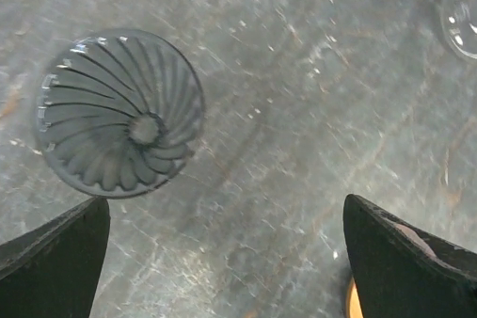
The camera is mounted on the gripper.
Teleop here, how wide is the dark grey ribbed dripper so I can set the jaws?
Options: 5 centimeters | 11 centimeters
11 centimeters
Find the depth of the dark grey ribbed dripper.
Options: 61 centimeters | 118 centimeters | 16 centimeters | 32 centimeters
32 centimeters
